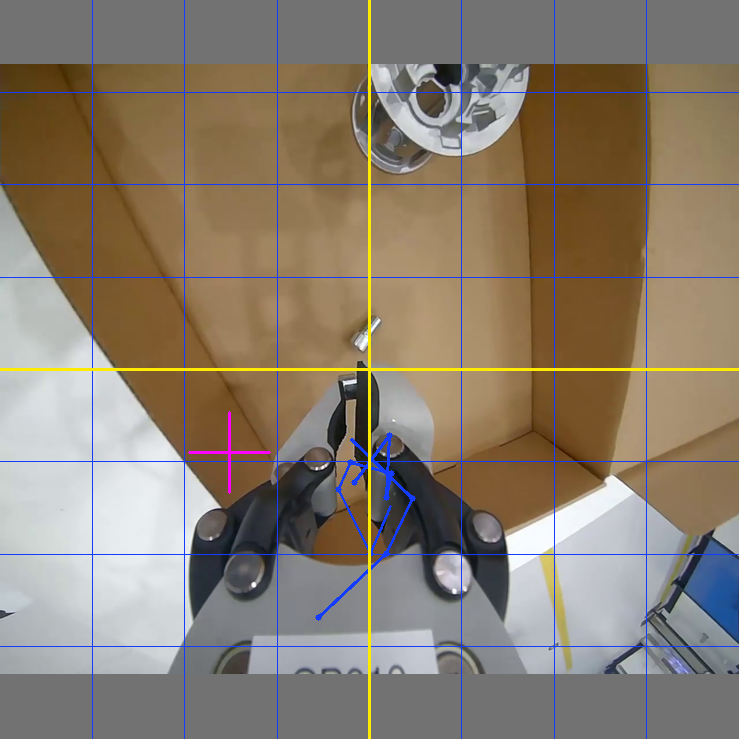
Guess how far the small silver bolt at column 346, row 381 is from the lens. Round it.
About 5in
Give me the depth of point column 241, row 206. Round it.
About 5in
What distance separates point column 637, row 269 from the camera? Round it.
About 4in
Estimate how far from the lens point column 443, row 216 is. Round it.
About 6in
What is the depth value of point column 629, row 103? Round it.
About 3in
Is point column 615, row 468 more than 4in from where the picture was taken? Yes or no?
Yes
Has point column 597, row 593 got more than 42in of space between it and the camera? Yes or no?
Yes
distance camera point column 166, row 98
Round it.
About 4in
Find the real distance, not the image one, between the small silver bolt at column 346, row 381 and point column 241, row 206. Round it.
About 4in
